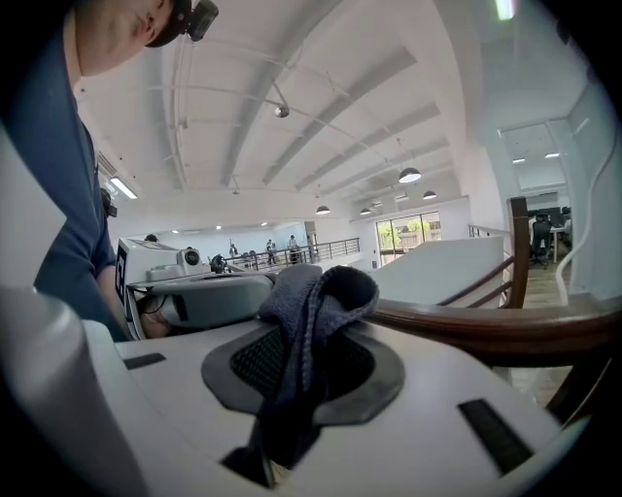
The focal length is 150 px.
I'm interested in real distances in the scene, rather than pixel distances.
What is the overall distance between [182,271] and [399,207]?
6744mm

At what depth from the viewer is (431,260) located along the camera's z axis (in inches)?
49.36

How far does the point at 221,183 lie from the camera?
4.257 m

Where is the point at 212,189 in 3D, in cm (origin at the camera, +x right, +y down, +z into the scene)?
(-323.7, -186.5, 420.4)

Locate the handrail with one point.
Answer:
(486, 325)

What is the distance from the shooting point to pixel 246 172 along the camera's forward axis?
13.349 ft

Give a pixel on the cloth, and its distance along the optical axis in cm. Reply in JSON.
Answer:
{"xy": [313, 296], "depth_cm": 9.0}

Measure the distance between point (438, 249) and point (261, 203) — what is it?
511.8 centimetres

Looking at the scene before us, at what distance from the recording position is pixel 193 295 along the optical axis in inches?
2.99

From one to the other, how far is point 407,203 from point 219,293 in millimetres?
6727

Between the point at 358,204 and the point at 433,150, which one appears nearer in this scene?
the point at 433,150

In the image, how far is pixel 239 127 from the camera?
7.505ft

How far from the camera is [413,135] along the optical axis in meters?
2.684

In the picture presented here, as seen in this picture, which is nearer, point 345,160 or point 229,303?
point 229,303

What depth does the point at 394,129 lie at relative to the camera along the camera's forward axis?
2.596 metres

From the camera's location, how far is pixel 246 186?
180.01 inches

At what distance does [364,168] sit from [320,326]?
5.366m

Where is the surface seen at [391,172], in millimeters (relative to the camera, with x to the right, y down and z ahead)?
(2849, -2574, 4452)

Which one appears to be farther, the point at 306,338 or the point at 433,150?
the point at 433,150
